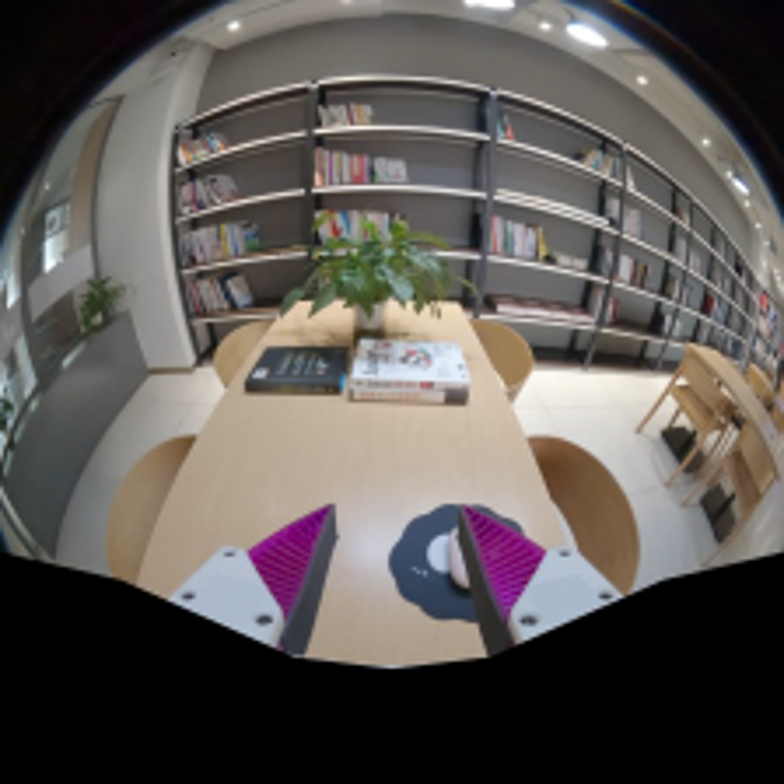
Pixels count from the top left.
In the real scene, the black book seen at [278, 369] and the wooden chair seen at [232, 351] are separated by 396 mm, point to point.
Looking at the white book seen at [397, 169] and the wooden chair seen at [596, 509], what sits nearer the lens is the wooden chair.
